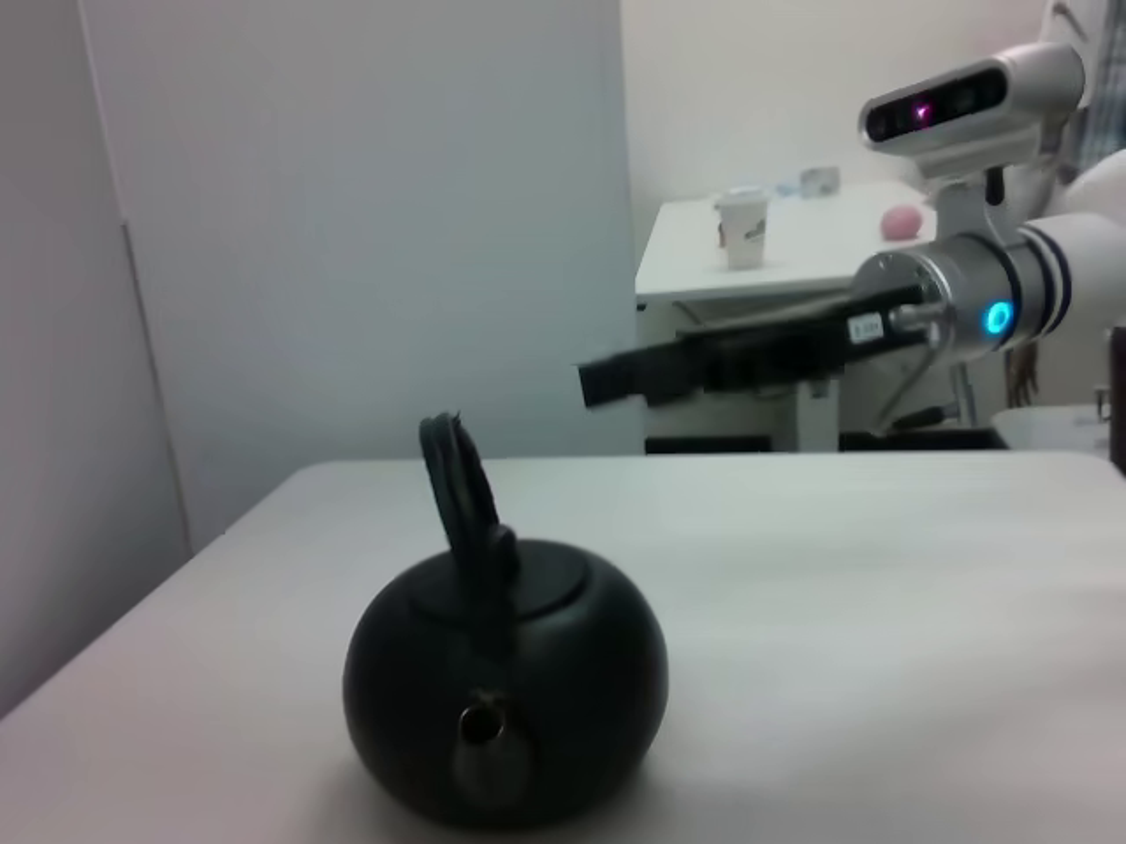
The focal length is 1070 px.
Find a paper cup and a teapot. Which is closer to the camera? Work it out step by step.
Paper cup: pixel (743, 227), depth ~ 177.3 cm
Teapot: pixel (507, 691), depth ~ 39.1 cm
Comparison: 39.1 < 177.3
Answer: teapot
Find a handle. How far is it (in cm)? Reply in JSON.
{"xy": [461, 498], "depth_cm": 42.0}
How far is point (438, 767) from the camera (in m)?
0.387
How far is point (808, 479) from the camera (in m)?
0.735
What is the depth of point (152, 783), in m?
0.476
